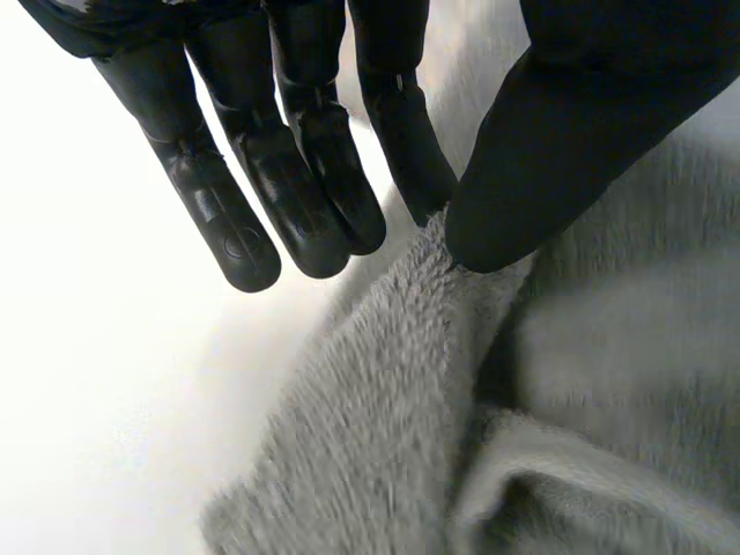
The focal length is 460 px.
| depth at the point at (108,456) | 0.355 m. |
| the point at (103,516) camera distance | 0.347 m. |
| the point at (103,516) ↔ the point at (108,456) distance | 0.044 m. |
